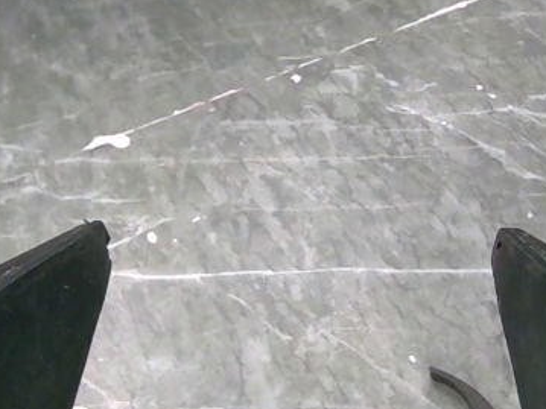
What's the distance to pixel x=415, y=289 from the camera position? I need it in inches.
About 14.3 in from the camera.
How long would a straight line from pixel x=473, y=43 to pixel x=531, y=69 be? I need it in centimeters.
Estimated: 4.3 cm.
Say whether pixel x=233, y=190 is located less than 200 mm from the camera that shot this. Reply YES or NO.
NO
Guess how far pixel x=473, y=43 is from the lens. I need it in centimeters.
Approximately 43.0 cm.
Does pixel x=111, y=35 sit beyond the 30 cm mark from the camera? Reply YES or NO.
YES
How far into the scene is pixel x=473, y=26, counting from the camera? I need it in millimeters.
Its depth is about 436 mm.
